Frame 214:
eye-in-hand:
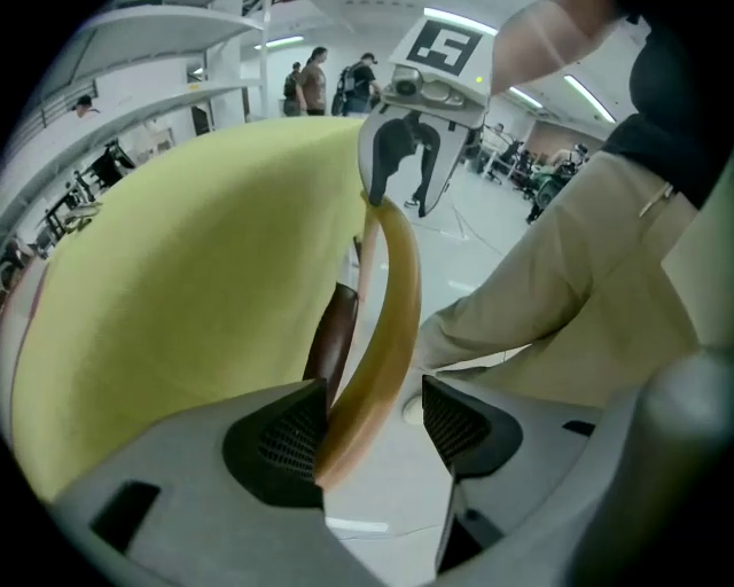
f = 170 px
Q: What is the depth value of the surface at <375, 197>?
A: 7 inches
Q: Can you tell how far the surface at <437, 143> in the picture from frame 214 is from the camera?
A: 5 inches
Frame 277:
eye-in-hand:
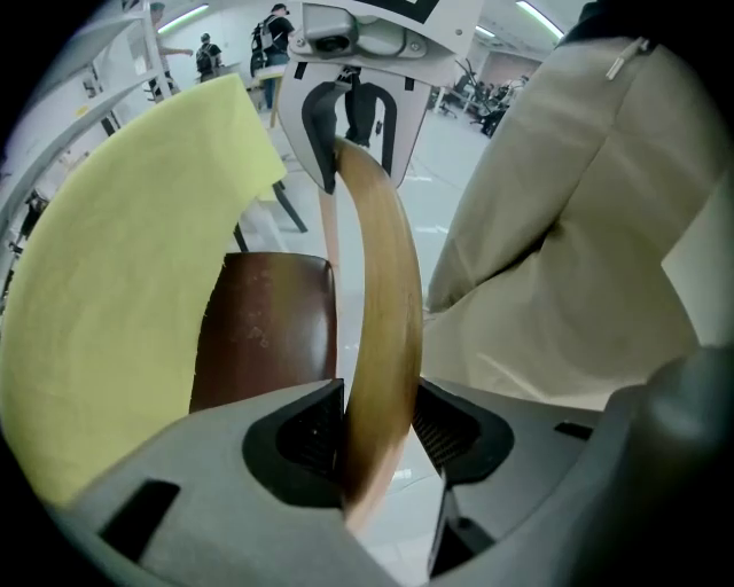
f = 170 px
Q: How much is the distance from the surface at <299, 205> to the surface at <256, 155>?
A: 30 inches
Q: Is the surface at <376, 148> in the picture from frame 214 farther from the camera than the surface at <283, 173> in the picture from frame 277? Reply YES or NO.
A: NO
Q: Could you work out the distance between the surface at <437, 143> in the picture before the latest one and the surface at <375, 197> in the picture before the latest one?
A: 3 inches
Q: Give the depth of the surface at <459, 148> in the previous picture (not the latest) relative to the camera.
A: 5 inches
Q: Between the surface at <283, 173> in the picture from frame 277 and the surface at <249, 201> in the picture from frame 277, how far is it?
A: 6 inches
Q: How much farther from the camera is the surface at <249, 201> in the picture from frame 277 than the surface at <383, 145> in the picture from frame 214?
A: 6 inches
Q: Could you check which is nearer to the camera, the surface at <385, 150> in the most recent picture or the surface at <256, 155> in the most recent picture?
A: the surface at <385, 150> in the most recent picture
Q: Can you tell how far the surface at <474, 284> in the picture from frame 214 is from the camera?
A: 47 inches
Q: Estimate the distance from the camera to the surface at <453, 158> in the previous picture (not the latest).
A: 5 inches
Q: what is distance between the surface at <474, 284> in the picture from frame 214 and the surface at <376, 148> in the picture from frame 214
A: 51 inches
